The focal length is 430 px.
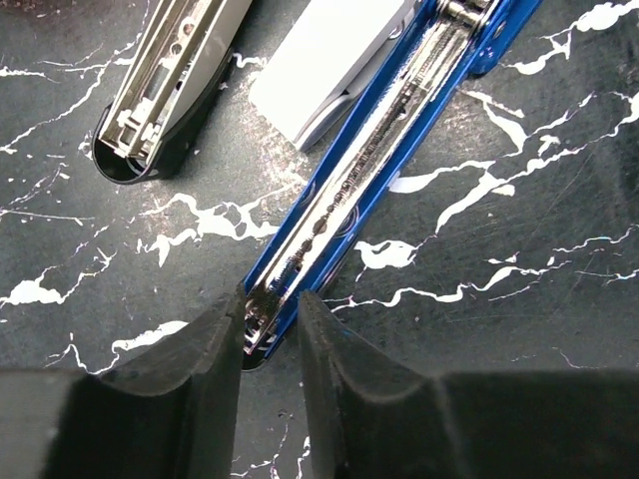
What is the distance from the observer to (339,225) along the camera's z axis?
0.532ft

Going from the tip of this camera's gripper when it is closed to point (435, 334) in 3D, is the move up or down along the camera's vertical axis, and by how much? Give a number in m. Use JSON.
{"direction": "down", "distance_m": 0.019}

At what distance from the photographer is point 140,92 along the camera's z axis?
0.150 metres

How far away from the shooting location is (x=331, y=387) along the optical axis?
71 millimetres

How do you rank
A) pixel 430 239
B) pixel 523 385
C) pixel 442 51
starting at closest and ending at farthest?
1. pixel 523 385
2. pixel 442 51
3. pixel 430 239

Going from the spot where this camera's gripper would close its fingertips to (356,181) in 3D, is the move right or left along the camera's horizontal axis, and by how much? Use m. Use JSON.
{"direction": "right", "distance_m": 0.031}

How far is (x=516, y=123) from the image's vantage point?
0.547ft

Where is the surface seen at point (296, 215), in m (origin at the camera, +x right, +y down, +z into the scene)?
(-0.009, -0.009, 0.166)

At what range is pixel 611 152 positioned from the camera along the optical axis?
6.51 inches

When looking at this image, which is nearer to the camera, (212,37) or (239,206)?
(212,37)

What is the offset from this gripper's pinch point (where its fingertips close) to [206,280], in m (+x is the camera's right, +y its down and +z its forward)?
(-0.031, -0.001, 0.034)

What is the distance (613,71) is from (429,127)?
0.219 ft

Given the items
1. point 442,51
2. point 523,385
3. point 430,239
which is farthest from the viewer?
point 430,239

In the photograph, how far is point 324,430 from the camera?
0.257 ft

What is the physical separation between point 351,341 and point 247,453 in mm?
125

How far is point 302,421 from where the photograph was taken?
0.185m

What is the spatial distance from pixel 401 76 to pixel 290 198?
6.1 cm

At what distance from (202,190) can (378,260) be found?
0.257 feet

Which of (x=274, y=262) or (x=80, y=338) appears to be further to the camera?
(x=80, y=338)

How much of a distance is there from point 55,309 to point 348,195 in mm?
145

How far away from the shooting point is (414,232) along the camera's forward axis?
0.173m

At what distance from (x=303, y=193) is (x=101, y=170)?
0.076 metres

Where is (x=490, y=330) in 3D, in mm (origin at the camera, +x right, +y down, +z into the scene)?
(67, 36, 175)

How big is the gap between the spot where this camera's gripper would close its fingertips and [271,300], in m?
0.021

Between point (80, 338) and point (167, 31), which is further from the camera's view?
point (80, 338)

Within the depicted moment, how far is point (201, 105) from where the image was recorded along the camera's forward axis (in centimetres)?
16.7

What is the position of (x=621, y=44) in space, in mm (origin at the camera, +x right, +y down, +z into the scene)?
(105, -68, 161)
